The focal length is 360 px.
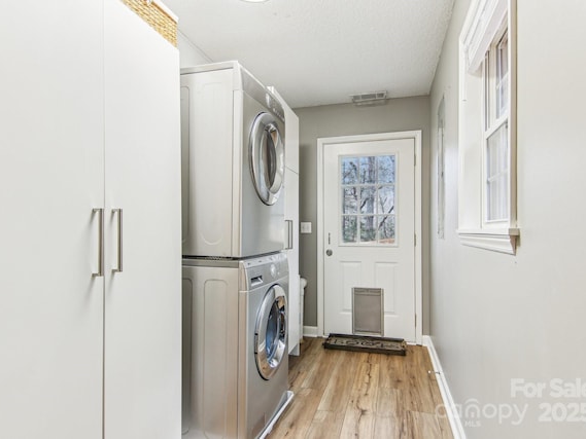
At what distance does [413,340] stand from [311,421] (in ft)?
6.02

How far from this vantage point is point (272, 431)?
2.05 meters

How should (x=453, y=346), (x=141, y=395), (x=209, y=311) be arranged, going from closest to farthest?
(x=141, y=395), (x=209, y=311), (x=453, y=346)

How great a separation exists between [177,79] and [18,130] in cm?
81

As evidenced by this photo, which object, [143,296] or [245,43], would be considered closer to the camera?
[143,296]

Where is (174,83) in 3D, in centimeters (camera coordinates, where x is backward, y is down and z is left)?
(-154, -58, 50)

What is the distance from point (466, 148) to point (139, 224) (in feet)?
5.30

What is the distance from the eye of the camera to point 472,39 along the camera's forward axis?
1.66m

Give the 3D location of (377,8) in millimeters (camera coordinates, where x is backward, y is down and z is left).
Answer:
(-2174, -1255, -502)

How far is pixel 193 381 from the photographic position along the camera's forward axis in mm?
1823

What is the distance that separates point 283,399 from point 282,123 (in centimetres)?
177

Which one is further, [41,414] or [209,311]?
[209,311]

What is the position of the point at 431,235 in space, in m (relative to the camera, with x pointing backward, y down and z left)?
(-3.51, 0.16, -1.32)

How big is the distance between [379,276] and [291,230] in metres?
1.18

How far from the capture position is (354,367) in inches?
119

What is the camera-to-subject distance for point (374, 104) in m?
3.78

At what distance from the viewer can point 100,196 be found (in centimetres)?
113

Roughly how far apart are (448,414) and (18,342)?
7.37ft

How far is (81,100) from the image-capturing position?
1049 millimetres

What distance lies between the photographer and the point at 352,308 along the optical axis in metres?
3.83

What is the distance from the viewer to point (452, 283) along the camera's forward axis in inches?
88.4

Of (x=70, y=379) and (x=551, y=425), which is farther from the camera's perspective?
(x=70, y=379)

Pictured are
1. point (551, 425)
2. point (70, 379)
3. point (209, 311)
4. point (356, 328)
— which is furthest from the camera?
point (356, 328)
